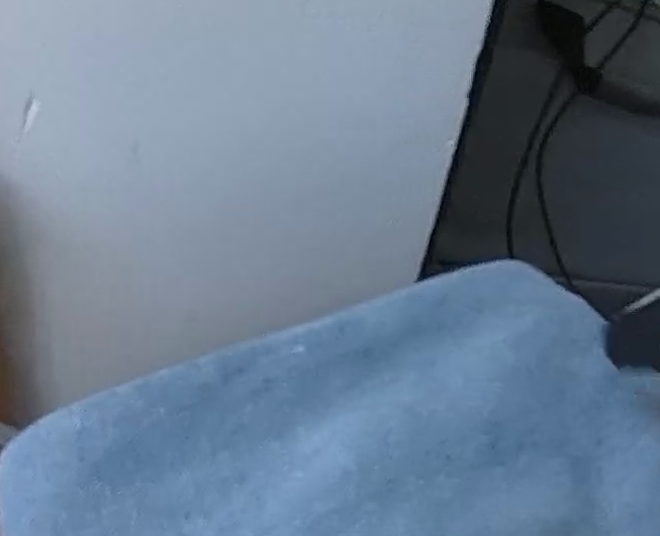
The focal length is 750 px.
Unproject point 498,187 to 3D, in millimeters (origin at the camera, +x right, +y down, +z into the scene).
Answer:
(127, -65, 573)

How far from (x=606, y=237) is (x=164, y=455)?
52.1 centimetres

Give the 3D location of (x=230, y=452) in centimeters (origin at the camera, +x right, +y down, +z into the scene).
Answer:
(-2.3, 4.3, 17.4)

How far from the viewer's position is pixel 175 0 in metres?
0.233

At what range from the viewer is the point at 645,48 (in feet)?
1.845

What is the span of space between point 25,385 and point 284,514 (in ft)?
0.520

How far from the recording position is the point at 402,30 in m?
0.269

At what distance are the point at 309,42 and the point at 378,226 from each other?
90 millimetres

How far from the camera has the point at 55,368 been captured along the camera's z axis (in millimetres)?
282

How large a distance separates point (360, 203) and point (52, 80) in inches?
5.25

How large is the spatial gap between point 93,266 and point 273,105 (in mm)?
87

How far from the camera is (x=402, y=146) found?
30.0 centimetres

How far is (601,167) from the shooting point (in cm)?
58.1

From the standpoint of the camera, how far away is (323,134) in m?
0.284

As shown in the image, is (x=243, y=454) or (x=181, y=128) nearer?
(x=243, y=454)

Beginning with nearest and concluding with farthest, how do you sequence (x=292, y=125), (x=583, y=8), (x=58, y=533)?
(x=58, y=533) < (x=292, y=125) < (x=583, y=8)

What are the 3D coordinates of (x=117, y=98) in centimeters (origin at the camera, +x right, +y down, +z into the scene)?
(-6.7, -5.8, 24.0)

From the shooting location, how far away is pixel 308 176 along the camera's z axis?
0.292 metres

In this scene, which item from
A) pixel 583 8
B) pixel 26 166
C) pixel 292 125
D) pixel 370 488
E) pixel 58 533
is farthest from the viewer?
pixel 583 8

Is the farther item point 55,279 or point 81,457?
point 55,279

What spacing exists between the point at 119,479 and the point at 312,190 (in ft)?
0.533

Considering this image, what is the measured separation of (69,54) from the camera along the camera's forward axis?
0.223m

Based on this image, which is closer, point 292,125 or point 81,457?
point 81,457
